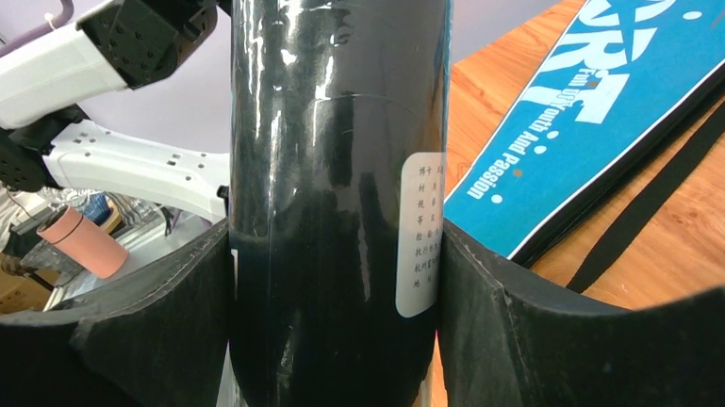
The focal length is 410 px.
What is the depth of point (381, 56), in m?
0.100
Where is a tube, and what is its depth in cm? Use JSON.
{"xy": [342, 16], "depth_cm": 9.8}
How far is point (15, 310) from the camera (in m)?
2.446
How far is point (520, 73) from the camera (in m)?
0.554
